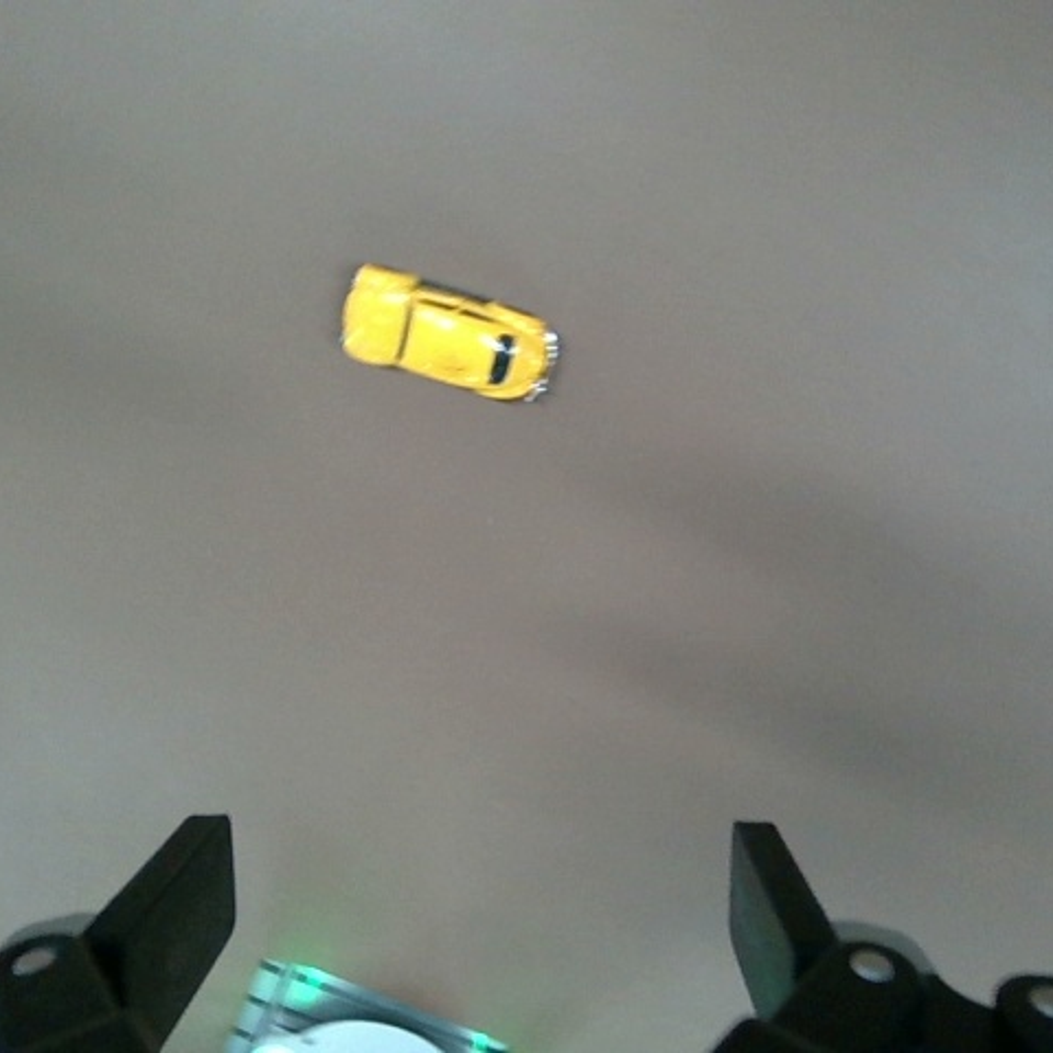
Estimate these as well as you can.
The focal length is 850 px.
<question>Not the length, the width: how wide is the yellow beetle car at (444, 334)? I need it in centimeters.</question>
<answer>4.7 centimeters</answer>
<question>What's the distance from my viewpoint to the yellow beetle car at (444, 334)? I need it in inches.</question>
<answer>16.0 inches</answer>
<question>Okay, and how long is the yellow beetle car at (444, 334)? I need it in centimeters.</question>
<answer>10.6 centimeters</answer>
